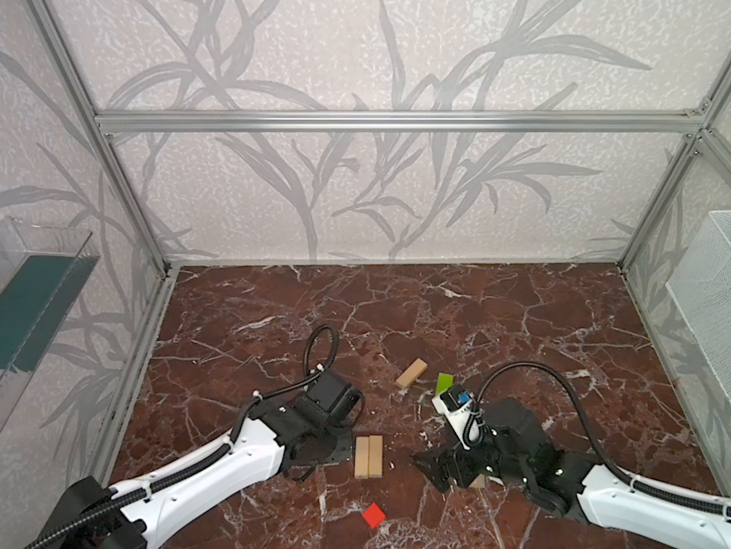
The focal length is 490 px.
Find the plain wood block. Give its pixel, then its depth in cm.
(361, 446), 91.7 cm
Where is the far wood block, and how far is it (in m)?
(413, 369), 1.033 m
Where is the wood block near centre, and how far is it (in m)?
(375, 445), 0.923 m
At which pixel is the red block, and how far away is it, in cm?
(374, 515), 84.4 cm
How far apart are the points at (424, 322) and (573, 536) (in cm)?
51.4
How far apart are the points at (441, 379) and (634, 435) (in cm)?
38.5
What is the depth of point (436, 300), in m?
1.175
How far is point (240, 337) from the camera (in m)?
1.101
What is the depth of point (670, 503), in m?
0.513
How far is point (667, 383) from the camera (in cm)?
102.8
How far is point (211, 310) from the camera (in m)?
1.148
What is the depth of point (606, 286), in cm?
120.6
